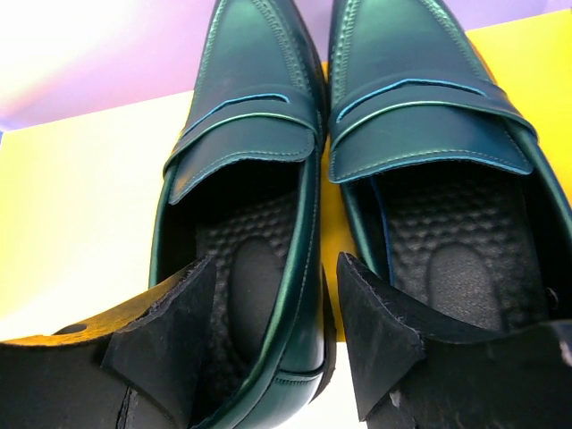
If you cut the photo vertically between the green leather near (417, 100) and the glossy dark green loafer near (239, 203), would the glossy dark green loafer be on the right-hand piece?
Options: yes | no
no
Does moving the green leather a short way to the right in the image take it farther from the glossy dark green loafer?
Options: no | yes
yes
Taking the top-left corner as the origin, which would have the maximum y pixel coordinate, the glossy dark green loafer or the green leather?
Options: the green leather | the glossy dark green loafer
the glossy dark green loafer
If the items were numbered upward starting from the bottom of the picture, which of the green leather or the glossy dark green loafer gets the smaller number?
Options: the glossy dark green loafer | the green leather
the glossy dark green loafer
